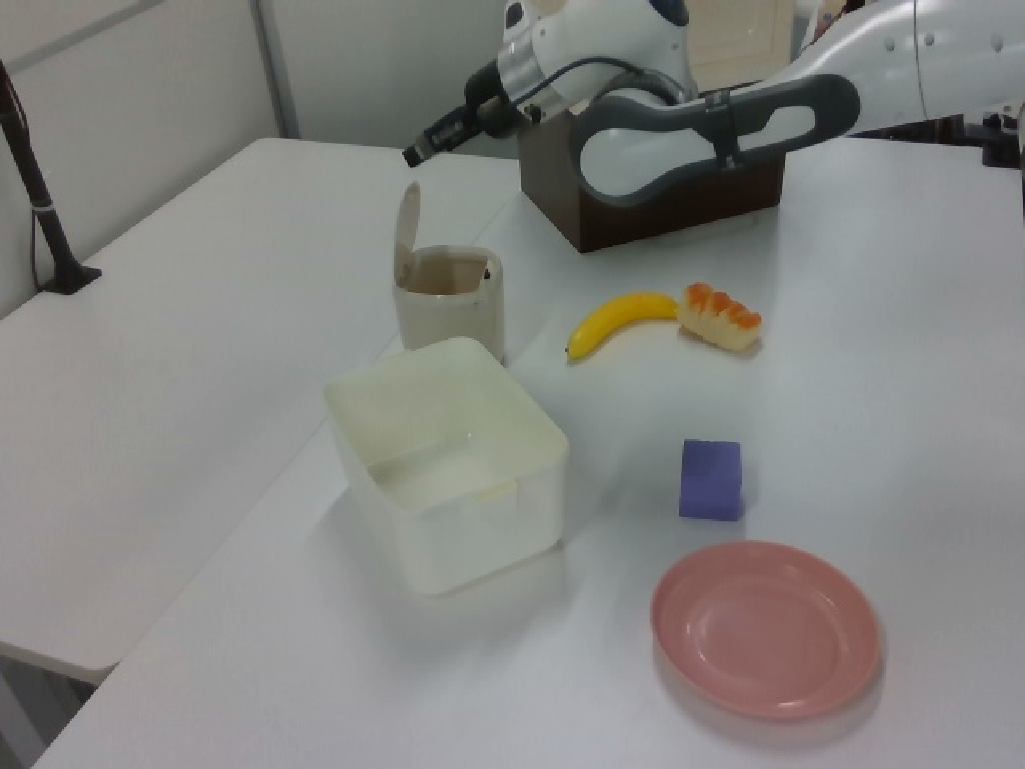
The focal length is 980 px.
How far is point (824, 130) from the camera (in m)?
0.840
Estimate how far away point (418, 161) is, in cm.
112.4
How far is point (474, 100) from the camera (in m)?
1.018
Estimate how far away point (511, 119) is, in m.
1.015
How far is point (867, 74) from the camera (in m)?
0.823
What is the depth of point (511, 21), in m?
1.011
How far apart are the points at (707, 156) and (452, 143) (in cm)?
32.5
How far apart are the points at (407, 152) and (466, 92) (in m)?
0.124
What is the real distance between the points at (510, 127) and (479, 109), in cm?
3.7
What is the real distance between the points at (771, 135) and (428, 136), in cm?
36.8
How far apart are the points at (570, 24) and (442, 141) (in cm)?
19.2
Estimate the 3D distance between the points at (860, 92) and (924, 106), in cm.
5.9
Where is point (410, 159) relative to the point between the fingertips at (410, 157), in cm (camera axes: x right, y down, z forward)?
0.2, 0.6, -1.7
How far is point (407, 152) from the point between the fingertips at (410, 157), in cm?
1.9
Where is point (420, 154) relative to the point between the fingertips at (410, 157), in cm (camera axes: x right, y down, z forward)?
1.4, 0.2, -2.6
